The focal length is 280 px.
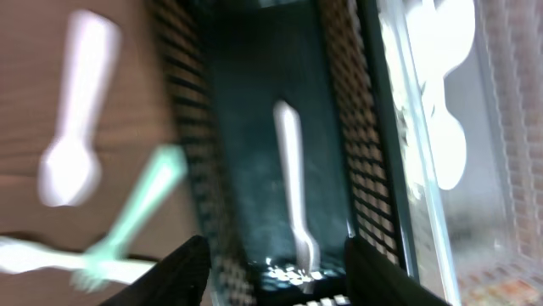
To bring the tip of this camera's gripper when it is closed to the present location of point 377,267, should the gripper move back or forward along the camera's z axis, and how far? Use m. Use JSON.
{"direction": "back", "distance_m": 0.027}

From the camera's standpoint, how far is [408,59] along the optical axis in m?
0.217

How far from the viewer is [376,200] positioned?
19.4 cm

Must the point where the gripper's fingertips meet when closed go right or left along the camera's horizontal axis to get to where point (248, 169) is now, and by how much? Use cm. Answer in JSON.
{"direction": "left", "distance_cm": 2.0}

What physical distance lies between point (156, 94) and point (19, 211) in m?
0.158

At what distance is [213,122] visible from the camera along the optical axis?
8.86 inches

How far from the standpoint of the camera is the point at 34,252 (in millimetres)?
239

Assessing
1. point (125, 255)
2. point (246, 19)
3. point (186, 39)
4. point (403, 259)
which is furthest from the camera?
point (125, 255)

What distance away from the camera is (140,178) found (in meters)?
0.240

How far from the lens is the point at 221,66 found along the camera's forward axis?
0.228m

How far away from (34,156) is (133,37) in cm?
13.3

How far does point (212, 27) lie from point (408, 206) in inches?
7.80

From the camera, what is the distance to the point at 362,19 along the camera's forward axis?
0.537ft

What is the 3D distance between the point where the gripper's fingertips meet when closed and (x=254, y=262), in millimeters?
163

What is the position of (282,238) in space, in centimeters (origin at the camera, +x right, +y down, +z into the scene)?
(0.8, 7.5, 24.3)

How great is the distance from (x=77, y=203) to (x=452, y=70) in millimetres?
351

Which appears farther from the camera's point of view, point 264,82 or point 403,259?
point 264,82

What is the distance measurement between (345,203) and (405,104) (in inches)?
3.84

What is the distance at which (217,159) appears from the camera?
0.734 feet

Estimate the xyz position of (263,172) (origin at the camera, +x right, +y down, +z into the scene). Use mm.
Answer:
(-8, 17, 237)

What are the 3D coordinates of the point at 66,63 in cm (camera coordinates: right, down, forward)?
(-17.2, -7.5, 22.7)

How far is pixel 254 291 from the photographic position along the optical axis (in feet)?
0.804

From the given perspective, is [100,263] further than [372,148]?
Yes

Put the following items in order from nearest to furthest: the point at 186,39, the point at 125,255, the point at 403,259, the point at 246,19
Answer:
1. the point at 403,259
2. the point at 186,39
3. the point at 246,19
4. the point at 125,255

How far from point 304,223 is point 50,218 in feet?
0.733

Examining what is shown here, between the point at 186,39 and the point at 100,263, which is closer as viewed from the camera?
the point at 186,39

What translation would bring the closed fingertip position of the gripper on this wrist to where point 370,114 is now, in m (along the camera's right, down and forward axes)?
(0.064, -0.059, 0.083)
